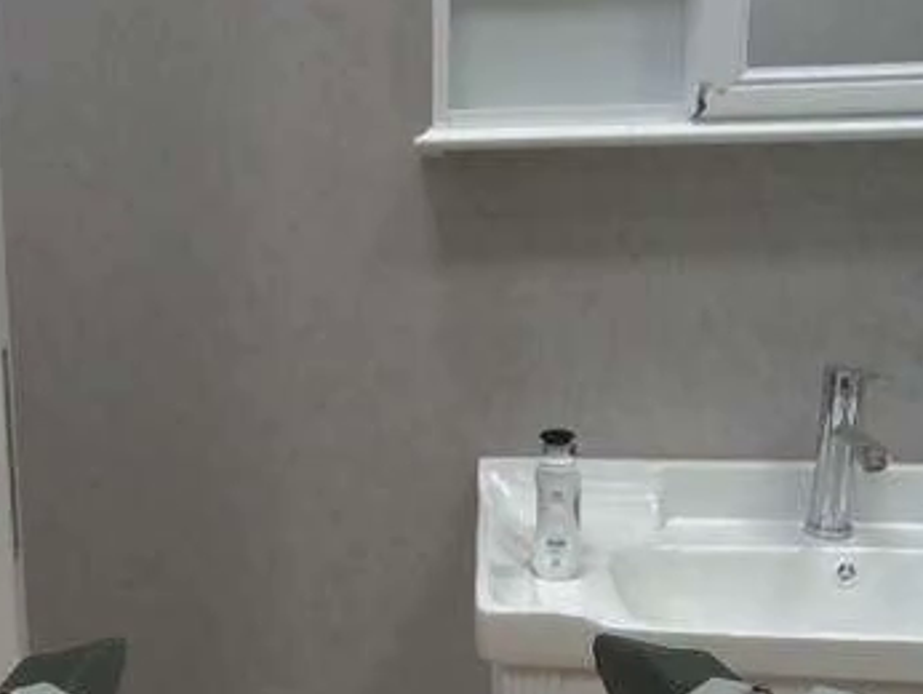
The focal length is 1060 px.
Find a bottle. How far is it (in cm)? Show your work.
Location: (556, 561)
Opposite edges: (556, 431), (556, 577)
Size in the image = 577 − 431 = 146 px
Actual size ≈ 14.5 cm
Distance from the camera = focal length × actual size / size in the image = 1060 × 14.5 / 146 = 105.3 cm
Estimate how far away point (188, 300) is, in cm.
130.5
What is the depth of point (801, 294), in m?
1.20
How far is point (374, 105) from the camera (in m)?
1.24
